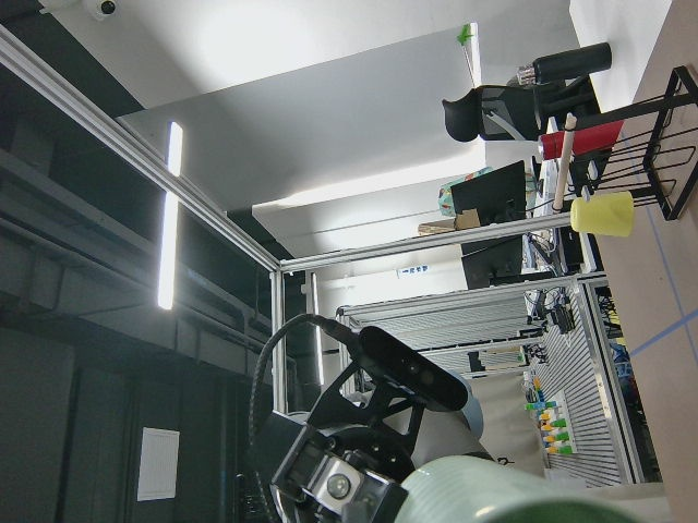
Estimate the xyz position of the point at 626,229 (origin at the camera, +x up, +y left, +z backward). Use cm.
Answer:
(4.9, -44.9, -81.4)

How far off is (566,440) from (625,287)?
1.656 meters

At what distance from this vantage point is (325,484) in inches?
7.70

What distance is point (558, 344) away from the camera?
247.7 centimetres

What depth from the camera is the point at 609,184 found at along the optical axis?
1159 mm

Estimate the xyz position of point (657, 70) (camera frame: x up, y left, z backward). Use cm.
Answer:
(30.8, -50.1, -81.4)

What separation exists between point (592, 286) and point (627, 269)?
0.825 meters

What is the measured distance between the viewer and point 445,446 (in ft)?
1.242

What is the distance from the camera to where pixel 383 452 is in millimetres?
320

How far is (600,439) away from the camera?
1917mm

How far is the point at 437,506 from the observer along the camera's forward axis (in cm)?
15.0

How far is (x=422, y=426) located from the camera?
0.395 metres

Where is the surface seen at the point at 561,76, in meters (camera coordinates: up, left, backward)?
(0.497, -0.576, -1.365)

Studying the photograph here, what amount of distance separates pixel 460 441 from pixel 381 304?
6.080 ft

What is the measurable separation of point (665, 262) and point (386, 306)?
1394mm

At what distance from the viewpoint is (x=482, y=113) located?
3.064 meters

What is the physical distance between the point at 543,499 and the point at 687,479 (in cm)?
112.8

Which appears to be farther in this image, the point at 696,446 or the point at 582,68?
the point at 582,68

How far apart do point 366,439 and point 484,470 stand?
16.2 centimetres

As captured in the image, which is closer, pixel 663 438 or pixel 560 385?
pixel 663 438

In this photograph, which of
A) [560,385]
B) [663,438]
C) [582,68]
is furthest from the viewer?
[560,385]

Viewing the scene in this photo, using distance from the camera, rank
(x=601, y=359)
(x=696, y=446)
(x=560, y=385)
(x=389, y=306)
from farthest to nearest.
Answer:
(x=560, y=385) → (x=389, y=306) → (x=601, y=359) → (x=696, y=446)

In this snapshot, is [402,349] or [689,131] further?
[689,131]
